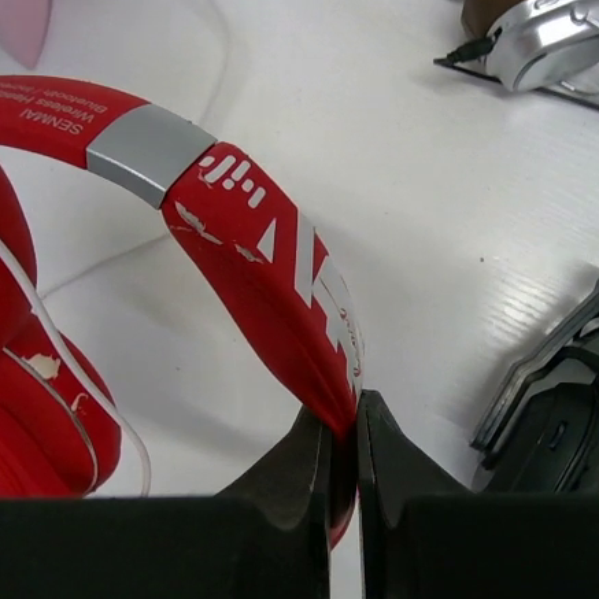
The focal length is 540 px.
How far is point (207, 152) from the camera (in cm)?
9.8
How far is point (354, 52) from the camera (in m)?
0.313
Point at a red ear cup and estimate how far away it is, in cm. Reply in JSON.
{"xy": [26, 379], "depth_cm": 17.9}
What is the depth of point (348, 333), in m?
0.121
